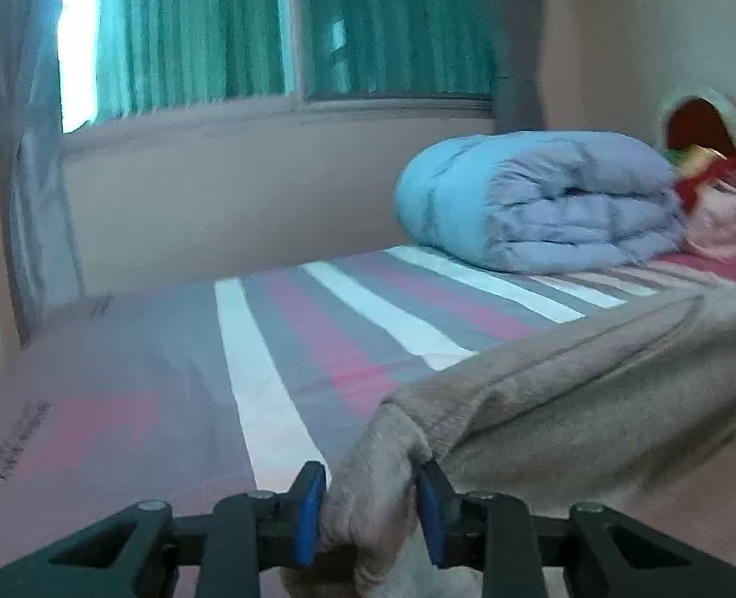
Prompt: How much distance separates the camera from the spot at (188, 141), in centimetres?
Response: About 141.9 centimetres.

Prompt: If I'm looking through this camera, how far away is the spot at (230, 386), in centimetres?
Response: About 52.7 centimetres.

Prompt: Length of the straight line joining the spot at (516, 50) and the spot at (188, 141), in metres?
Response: About 1.199 metres.

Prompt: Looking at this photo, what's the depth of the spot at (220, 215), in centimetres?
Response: About 148.5 centimetres.

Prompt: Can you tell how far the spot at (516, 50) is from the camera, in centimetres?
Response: About 165.5 centimetres.

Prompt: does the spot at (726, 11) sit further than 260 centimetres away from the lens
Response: No.

